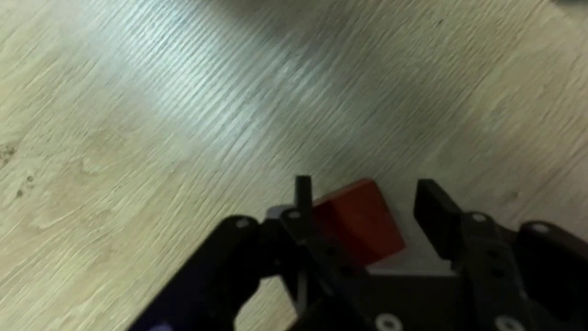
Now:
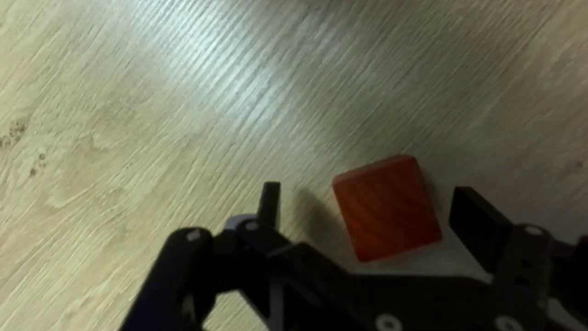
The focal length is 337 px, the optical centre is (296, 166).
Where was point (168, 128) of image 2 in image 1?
[157, 155]
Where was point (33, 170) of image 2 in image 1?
[20, 191]
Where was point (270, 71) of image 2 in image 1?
[253, 107]
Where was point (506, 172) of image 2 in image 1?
[455, 200]
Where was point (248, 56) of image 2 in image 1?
[233, 93]
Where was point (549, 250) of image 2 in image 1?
on the gripper
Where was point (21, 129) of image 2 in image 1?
[10, 152]
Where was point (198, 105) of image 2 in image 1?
[186, 135]
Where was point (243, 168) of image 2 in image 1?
[226, 193]
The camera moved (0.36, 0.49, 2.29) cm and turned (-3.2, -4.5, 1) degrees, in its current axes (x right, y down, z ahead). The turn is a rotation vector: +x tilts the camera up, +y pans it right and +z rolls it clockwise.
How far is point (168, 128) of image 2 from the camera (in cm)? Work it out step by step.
Same point in image 1: (157, 155)
Lens distortion: small
Without the rotation = (157, 155) rotated by (3.2, 4.5, -1) degrees = (186, 139)
Disparity in x = 186 - 168 = 18 px
Pixels from centre = 186 - 296 = -110 px
Depth = (focal length · move right - pixels from centre · move ahead) / disparity = (337 · 0.36 - (-110) · 2.29) / 18 = (121.32 - (-251.9)) / 18 = 373.22 / 18 = 20.7 cm
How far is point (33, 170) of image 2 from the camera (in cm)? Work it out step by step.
Same point in image 1: (20, 191)
Lens distortion: small
Without the rotation = (20, 191) rotated by (3.2, 4.5, -1) degrees = (63, 176)
Disparity in x = 63 - 33 = 30 px
Pixels from centre = 63 - 296 = -233 px
Depth = (focal length · move right - pixels from centre · move ahead) / disparity = (337 · 0.36 - (-233) · 2.29) / 30 = (121.32 - (-533.57)) / 30 = 654.89 / 30 = 21.8 cm
